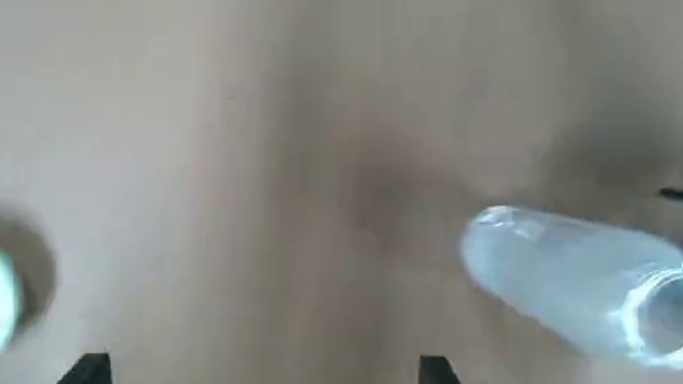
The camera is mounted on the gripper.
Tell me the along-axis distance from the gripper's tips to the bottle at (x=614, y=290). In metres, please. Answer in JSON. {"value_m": 0.145}
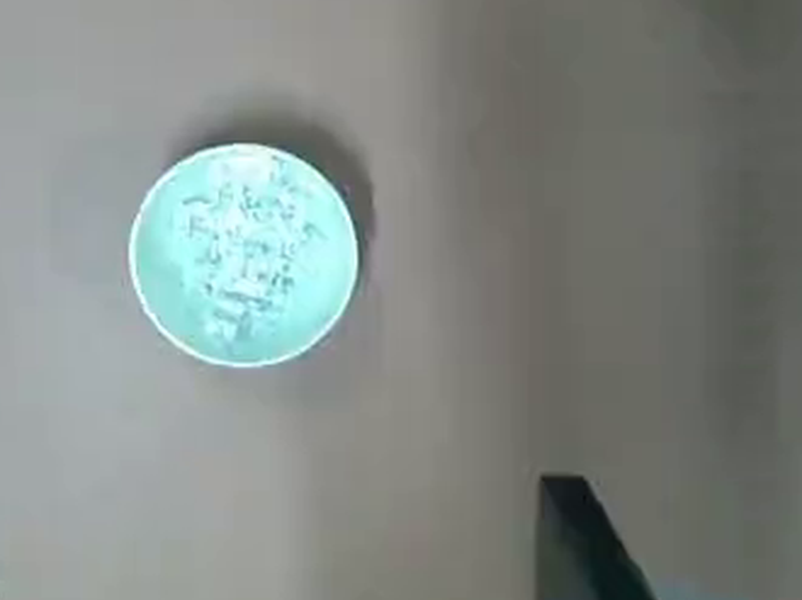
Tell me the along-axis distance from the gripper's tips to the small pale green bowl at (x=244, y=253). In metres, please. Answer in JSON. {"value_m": 0.434}
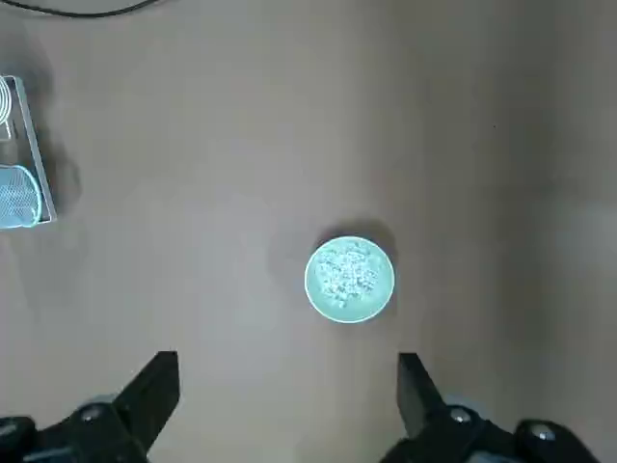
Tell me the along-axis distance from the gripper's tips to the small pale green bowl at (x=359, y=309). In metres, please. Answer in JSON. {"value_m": 0.426}
